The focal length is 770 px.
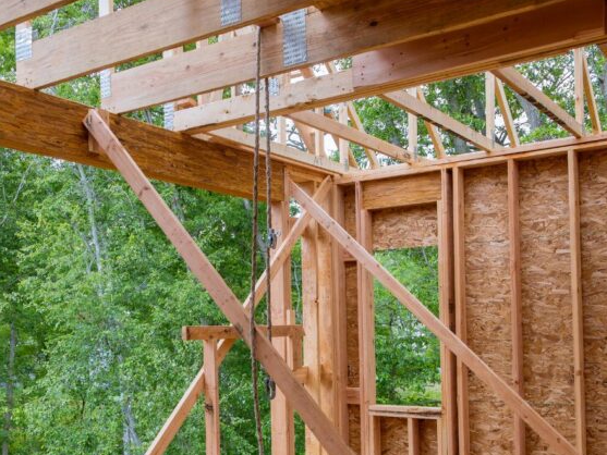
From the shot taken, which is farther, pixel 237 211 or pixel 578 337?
pixel 237 211

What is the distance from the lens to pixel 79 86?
11330 millimetres

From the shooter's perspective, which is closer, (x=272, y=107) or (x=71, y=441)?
(x=272, y=107)

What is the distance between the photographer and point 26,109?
4.09m

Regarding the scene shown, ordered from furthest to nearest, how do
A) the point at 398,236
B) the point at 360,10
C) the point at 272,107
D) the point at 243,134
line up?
the point at 398,236 > the point at 243,134 > the point at 272,107 > the point at 360,10

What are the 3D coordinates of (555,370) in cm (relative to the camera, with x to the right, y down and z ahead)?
(190, 109, 611)

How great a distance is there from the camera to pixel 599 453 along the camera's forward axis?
19.3ft

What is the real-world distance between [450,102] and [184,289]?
18.3ft

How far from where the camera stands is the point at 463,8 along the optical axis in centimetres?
334

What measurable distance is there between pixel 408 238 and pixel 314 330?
117 centimetres

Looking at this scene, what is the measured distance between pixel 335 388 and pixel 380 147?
2.18 meters

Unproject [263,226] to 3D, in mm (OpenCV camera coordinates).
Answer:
(-525, -7, 9921)

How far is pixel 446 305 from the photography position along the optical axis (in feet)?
21.5

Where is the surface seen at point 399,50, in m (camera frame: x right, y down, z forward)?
(0.50, -0.93, 4.09)

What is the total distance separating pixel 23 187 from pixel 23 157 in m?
0.63

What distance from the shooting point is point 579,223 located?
6090mm

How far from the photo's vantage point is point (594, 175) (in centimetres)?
607

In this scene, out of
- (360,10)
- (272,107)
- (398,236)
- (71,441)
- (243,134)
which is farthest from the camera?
(71,441)

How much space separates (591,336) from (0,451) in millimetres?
11165

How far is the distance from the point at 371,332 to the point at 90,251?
581 centimetres

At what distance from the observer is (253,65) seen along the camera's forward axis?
395 cm

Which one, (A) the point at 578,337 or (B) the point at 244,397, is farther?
(B) the point at 244,397

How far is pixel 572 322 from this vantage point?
604 centimetres
